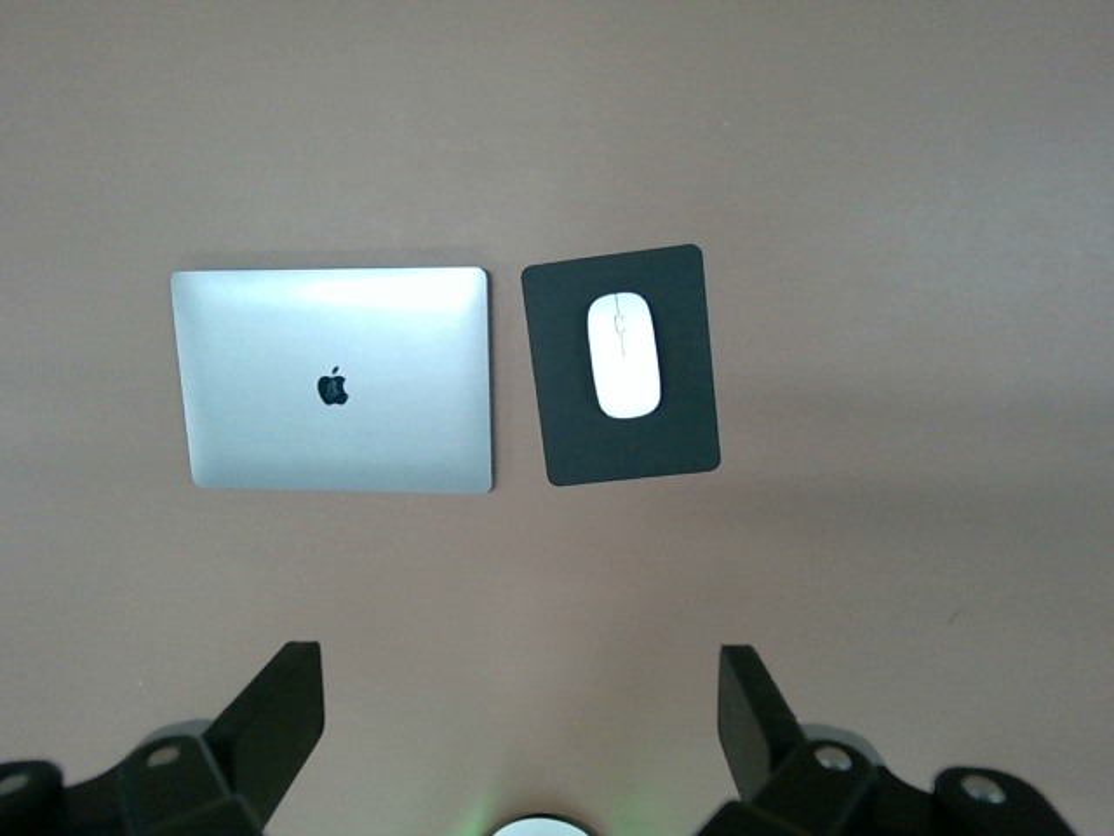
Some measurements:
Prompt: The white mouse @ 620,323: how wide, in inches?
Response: My estimate is 2.2 in.

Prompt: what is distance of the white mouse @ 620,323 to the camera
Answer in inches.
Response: Somewhere near 23.6 in.

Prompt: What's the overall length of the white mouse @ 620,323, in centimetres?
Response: close to 11.3 cm

